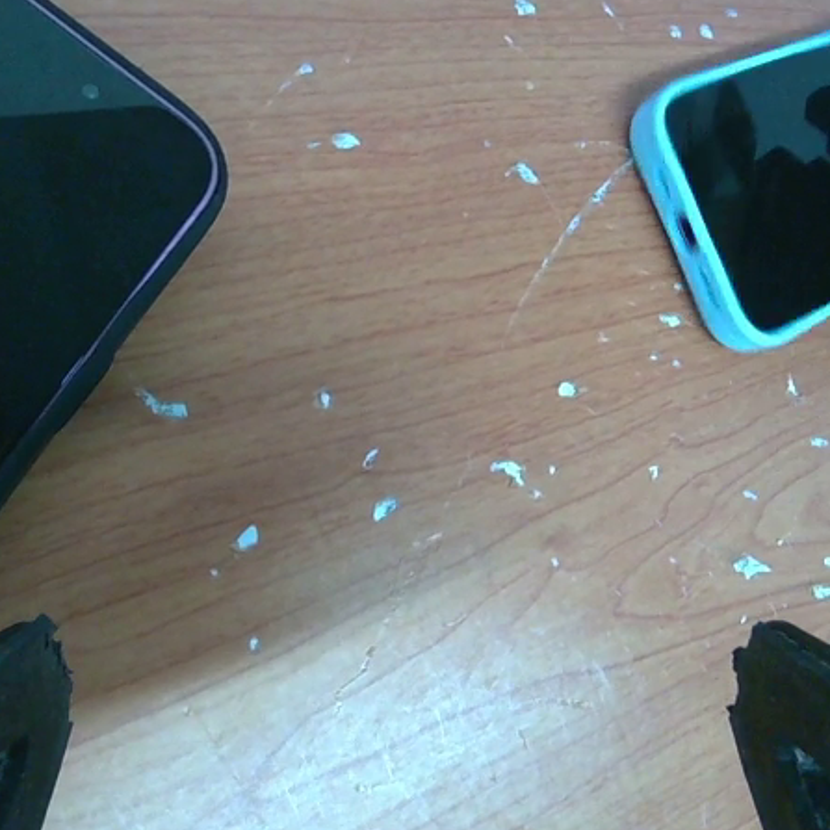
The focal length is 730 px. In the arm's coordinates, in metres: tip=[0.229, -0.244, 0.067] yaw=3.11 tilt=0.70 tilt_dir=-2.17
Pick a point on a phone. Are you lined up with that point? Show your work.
Phone: pixel (810, 168)
Going straight down, the gripper lands at: (280, 612)
Error right in the image ≈ 0.150 m
Error up in the image ≈ 0.118 m
Image right, in the arm's axes = (cos(yaw), sin(yaw)) = (cos(3.11), sin(3.11)) = (-1.000, 0.032)
Image up, in the arm's axes = (-sin(yaw), cos(yaw)) = (-0.032, -1.000)
Move = error right × image right + error up × image up = 0.150 × (-1.000, 0.032) + 0.118 × (-0.032, -1.000) = (-0.154, -0.113) m
Goal = tip + move = (0.229, -0.244) + (-0.154, -0.113) = (0.075, -0.357) m
Distance to move = √((-0.154)² + (-0.113)²) = 0.191 m
Lined up (within 0.02 m)? 0.191 ≥ 0.02, so no
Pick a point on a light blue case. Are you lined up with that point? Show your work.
Light blue case: pixel (726, 322)
Going straight down, the gripper lands at: (280, 612)
Error right in the image ≈ 0.119 m
Error up in the image ≈ 0.070 m
Image right, in the arm's axes = (cos(yaw), sin(yaw)) = (cos(3.11), sin(3.11)) = (-1.000, 0.032)
Image up, in the arm's axes = (-sin(yaw), cos(yaw)) = (-0.032, -1.000)
Move = error right × image right + error up × image up = 0.119 × (-1.000, 0.032) + 0.070 × (-0.032, -1.000) = (-0.121, -0.066) m
Goal = tip + move = (0.229, -0.244) + (-0.121, -0.066) = (0.108, -0.310) m
Distance to move = √((-0.121)² + (-0.066)²) = 0.138 m
Lined up (within 0.02 m)? 0.138 ≥ 0.02, so no
